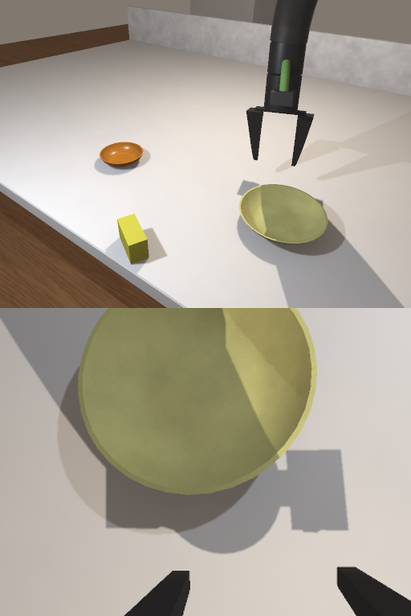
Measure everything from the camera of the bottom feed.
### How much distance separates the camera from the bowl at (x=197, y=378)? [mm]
Roughly 187 mm from the viewpoint.

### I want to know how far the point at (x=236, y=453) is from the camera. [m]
That's 0.17 m.

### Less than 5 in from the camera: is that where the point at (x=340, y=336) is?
no

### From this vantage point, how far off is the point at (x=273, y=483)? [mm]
I'd estimate 175 mm.

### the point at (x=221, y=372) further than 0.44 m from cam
no

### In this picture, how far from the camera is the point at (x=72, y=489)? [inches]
It's about 8 in away.

